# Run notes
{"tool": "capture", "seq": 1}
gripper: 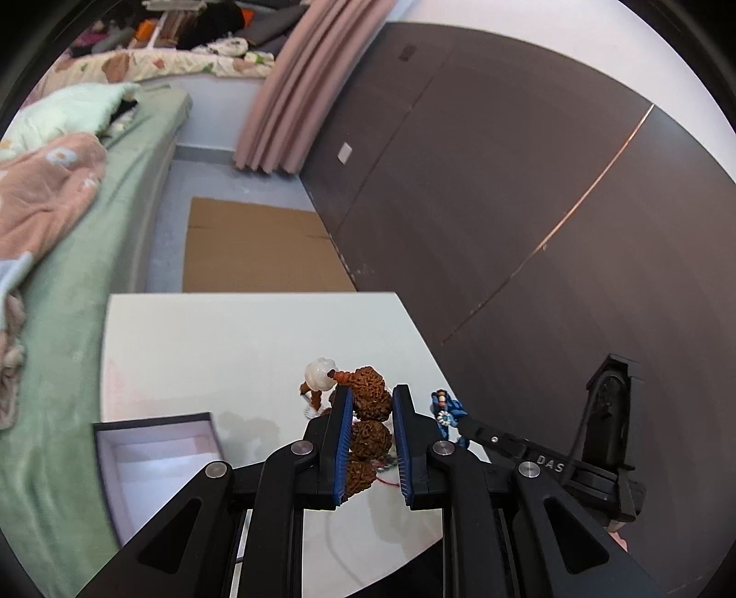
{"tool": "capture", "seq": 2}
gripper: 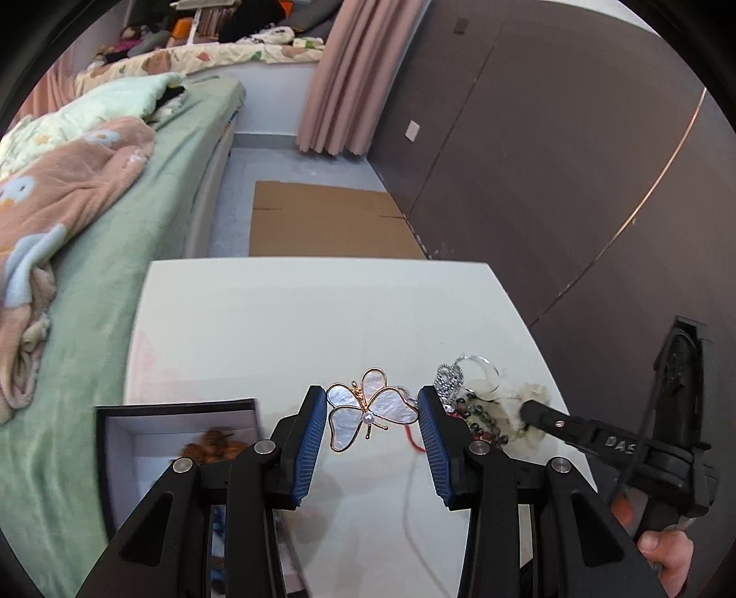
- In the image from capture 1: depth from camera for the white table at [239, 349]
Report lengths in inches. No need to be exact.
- Around 11 inches.
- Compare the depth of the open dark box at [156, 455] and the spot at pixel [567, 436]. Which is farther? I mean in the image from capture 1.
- The spot at pixel [567, 436].
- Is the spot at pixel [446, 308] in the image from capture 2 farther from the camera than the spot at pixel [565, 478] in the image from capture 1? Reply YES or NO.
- YES.
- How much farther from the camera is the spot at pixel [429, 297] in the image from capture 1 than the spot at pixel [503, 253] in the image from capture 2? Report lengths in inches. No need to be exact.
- 5 inches.
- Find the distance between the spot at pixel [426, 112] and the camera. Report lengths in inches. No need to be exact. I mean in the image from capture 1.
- Around 32 inches.
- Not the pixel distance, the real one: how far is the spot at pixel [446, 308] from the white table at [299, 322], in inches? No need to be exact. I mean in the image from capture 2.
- Around 6 inches.
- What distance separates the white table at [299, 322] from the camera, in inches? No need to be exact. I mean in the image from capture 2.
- Around 10 inches.
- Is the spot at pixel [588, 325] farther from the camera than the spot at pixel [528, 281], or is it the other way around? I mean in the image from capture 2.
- The spot at pixel [528, 281].
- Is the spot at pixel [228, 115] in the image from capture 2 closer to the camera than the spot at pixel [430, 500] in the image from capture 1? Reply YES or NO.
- NO.
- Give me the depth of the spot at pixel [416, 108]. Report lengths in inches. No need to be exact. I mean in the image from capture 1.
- Around 34 inches.
